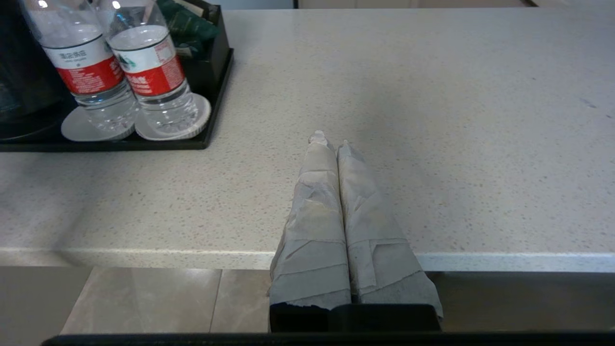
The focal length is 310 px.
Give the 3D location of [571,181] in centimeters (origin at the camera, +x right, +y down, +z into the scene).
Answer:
(28.1, 0.6, 32.6)

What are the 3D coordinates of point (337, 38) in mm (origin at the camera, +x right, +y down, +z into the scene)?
(51, -237, 531)

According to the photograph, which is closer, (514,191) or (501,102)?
(514,191)

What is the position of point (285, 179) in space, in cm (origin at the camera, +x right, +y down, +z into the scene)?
(-2.3, 0.3, 32.8)

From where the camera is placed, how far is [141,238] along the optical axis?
28.2cm

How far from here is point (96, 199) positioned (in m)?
0.306

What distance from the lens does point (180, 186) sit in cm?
31.8

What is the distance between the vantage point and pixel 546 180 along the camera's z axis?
1.074 feet

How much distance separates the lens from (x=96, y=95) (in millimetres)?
363

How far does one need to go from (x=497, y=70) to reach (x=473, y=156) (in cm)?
20.7

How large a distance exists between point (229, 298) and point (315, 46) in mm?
867

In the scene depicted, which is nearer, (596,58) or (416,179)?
(416,179)

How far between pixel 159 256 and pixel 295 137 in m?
0.190

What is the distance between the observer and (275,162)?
1.122 ft

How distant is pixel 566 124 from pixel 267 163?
37.5cm

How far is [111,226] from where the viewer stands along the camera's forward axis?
0.945 feet

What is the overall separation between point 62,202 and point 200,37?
0.268 m

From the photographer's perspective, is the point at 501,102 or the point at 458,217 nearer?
the point at 458,217

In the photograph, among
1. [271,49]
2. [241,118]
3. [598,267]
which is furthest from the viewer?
[271,49]

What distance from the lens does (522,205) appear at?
0.306m

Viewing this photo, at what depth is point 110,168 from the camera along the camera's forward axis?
0.333 meters

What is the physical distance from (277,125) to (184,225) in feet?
0.533

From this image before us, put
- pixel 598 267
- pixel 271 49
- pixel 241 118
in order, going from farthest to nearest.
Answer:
pixel 271 49
pixel 241 118
pixel 598 267
